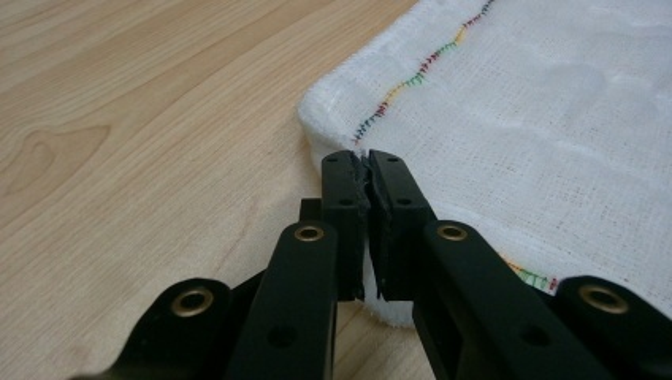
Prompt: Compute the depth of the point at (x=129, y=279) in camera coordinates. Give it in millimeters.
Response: 105 mm

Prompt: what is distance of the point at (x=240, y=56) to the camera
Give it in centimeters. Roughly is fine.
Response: 15 cm

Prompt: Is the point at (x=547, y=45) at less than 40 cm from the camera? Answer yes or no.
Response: yes

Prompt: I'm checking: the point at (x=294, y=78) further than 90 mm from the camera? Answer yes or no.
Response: yes

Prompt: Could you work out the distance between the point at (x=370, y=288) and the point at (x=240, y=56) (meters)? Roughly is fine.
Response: 0.11 m

